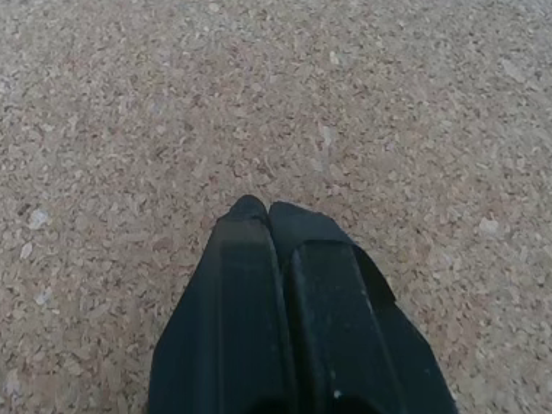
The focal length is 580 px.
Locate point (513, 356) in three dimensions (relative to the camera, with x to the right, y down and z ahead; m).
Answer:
(0.037, 0.024, 0.095)

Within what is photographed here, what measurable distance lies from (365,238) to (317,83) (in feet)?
0.138

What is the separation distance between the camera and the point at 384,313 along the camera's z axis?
7.6cm

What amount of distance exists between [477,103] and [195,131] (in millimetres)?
62

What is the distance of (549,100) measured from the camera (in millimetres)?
130

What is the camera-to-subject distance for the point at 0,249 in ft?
0.331

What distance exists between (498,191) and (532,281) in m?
0.020

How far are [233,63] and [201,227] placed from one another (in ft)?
0.153

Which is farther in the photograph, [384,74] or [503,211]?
[384,74]

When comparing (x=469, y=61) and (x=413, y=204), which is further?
(x=469, y=61)

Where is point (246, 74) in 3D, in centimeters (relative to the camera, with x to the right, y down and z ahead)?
(-0.7, -3.1, 13.1)

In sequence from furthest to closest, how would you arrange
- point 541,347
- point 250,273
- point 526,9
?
point 526,9
point 541,347
point 250,273

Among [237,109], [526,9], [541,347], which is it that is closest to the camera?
[541,347]

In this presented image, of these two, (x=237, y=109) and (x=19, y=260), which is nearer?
(x=19, y=260)

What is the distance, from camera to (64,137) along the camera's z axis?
0.117 meters

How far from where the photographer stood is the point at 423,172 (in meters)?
0.116

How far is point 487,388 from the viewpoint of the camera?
0.092 metres

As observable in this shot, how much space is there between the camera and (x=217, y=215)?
0.108m

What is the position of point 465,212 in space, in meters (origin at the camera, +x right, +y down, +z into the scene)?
(0.035, 0.001, 0.111)

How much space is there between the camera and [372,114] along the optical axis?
0.411ft

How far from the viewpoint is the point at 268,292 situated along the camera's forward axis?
7.1 centimetres

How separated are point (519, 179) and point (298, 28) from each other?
0.206ft

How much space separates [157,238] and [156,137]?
25mm
